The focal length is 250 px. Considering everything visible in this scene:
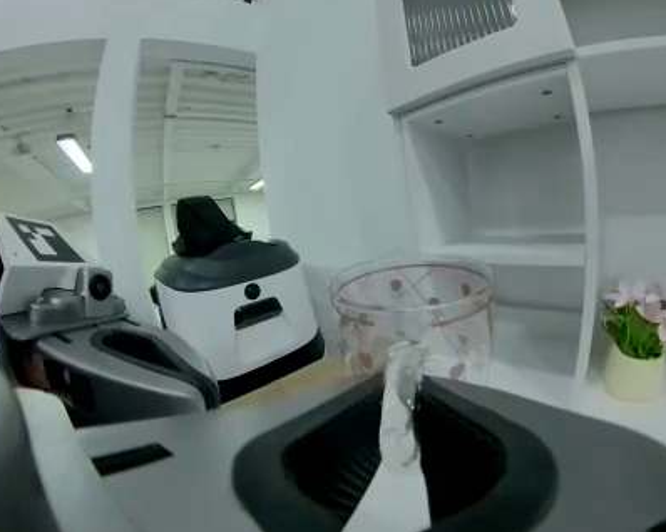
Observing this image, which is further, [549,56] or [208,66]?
[208,66]

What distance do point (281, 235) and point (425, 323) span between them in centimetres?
145.2

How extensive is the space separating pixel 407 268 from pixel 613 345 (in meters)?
0.434

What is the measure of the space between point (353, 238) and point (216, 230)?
468 mm

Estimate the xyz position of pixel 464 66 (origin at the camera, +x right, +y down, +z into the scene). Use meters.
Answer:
(0.164, -0.280, 0.258)

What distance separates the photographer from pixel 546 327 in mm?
426

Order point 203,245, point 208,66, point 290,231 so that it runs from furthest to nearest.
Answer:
point 208,66 → point 290,231 → point 203,245

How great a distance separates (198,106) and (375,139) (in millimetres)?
2665

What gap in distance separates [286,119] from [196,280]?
0.926m

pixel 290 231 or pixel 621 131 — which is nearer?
pixel 621 131

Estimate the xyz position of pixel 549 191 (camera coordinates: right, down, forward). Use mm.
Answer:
(427, -153, 373)

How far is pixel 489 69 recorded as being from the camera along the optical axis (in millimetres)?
232

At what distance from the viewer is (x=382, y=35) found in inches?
14.01

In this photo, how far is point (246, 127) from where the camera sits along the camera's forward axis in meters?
3.227

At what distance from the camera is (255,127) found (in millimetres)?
3259

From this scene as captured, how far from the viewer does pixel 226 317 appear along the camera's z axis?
2.623 ft

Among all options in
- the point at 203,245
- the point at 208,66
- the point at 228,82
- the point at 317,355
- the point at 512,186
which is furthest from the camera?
the point at 228,82

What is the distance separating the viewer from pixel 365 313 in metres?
0.120

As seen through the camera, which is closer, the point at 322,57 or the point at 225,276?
the point at 225,276

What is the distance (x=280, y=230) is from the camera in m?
1.512

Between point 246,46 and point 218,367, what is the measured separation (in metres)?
1.929

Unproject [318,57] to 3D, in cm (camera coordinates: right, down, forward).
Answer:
(-11.2, -89.0, 92.7)

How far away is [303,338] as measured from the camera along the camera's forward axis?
0.960m
